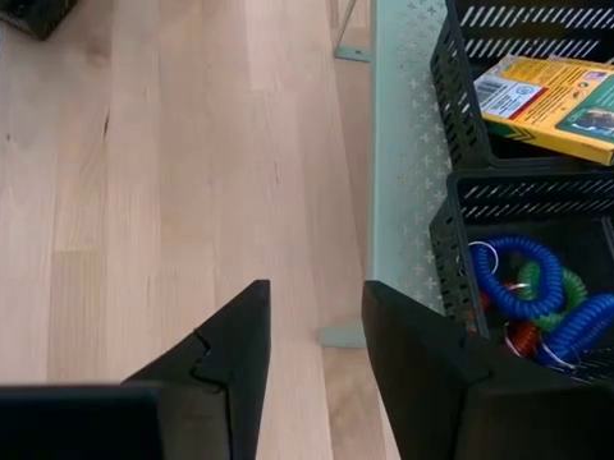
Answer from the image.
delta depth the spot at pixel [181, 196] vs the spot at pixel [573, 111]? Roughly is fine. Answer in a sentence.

The spot at pixel [181, 196] is 6 inches farther back.

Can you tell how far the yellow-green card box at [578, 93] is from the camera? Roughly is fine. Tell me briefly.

Looks like 10 inches.

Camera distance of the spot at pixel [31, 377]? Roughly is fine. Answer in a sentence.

It's roughly 13 inches from the lens.

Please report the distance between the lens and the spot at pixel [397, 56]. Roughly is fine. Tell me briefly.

Close to 11 inches.

